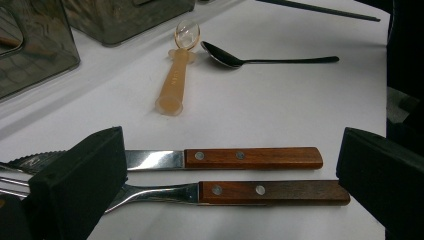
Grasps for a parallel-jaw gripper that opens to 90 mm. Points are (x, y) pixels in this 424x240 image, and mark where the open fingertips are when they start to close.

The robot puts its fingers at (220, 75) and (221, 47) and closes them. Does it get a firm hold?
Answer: Yes

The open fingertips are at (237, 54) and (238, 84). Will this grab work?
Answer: No

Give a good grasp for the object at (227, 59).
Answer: [[216, 76], [221, 46]]

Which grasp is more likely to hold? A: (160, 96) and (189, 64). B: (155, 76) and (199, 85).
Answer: B

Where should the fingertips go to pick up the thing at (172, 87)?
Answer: [[155, 75], [197, 81]]

